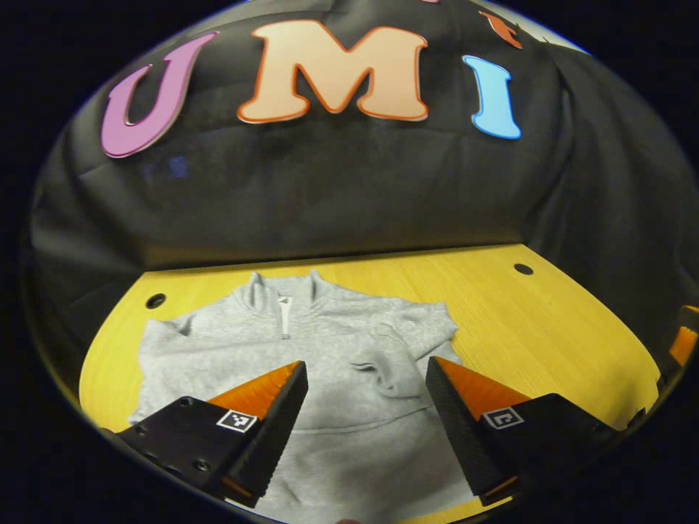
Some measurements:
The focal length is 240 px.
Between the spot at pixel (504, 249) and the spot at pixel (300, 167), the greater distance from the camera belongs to the spot at pixel (504, 249).
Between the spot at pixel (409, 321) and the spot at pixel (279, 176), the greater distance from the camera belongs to the spot at pixel (279, 176).
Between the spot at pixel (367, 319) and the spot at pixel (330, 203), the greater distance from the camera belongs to the spot at pixel (330, 203).
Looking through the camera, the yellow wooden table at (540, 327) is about 279 mm away.
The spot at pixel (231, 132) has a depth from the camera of 314 mm.
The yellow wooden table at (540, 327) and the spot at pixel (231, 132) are 657 mm apart.
